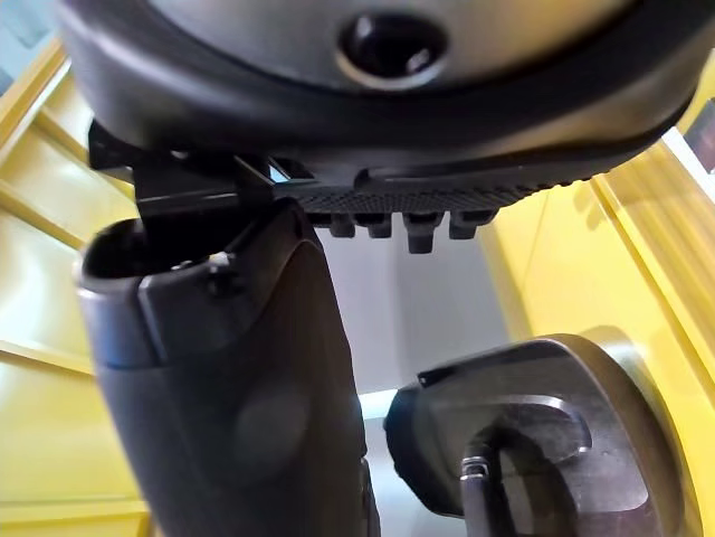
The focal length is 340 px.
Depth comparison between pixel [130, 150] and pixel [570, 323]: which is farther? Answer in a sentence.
Pixel [570, 323] is farther.
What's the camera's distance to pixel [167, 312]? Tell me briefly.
About 51 millimetres.
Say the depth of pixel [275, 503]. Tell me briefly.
About 60 millimetres from the camera.
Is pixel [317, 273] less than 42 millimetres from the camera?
No.
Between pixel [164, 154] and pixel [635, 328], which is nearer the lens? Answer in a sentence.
Pixel [164, 154] sits closer.
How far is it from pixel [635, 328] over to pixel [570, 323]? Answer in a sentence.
They're about 61 millimetres apart.
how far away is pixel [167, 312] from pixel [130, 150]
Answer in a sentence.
The distance is about 33 millimetres.
